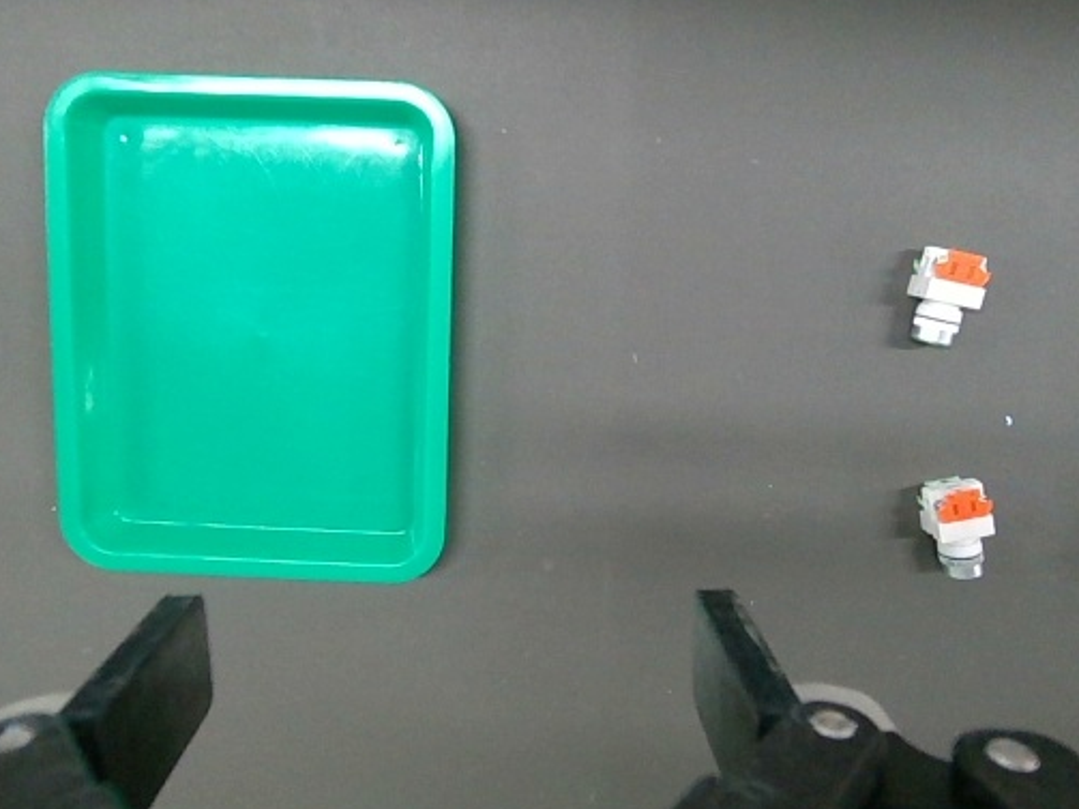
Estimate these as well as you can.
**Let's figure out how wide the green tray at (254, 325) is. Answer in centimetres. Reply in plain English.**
The true width of the green tray at (254, 325) is 26.6cm.

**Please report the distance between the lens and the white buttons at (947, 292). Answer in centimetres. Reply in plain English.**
Relative to the camera, the white buttons at (947, 292) sits at a depth of 53.4cm.

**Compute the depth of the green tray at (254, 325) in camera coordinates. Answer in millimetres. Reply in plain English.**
The green tray at (254, 325) lies at roughly 570mm from the camera.

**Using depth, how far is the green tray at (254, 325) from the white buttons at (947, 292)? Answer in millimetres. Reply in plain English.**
Straight-line distance, the green tray at (254, 325) to the white buttons at (947, 292): 460mm.

